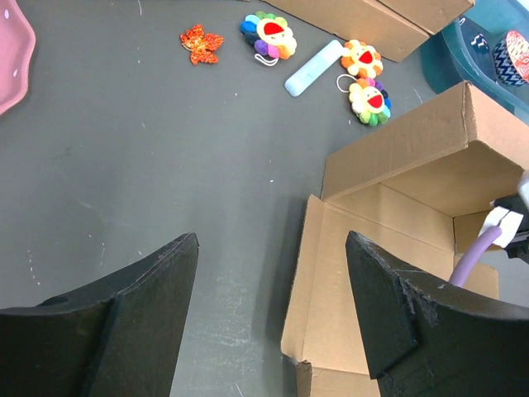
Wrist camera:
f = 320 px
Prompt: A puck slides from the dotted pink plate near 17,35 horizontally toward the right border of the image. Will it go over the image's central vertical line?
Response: yes

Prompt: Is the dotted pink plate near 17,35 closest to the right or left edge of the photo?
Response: left

